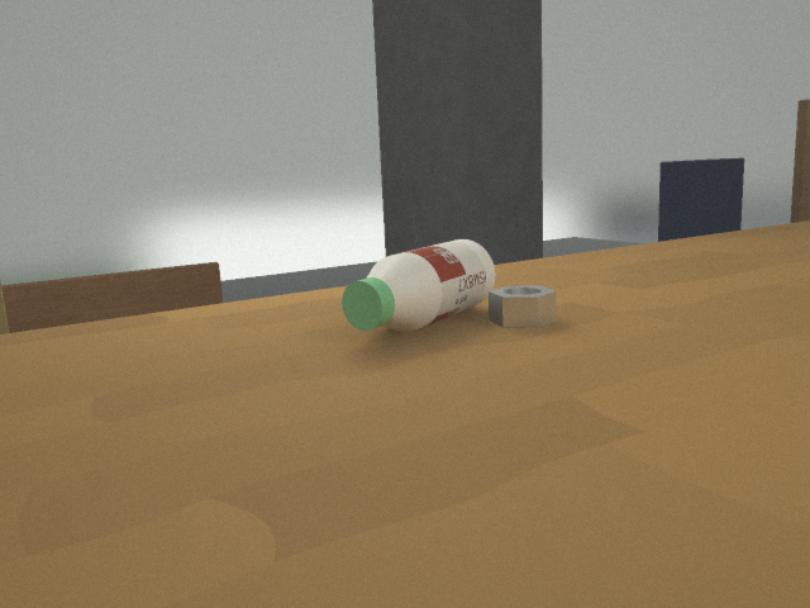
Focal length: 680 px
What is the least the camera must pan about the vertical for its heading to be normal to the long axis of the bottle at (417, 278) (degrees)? 56
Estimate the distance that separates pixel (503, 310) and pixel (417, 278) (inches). 2.5
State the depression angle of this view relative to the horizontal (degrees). 12
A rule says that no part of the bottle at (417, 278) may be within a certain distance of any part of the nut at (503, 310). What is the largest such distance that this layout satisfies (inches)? 0.5
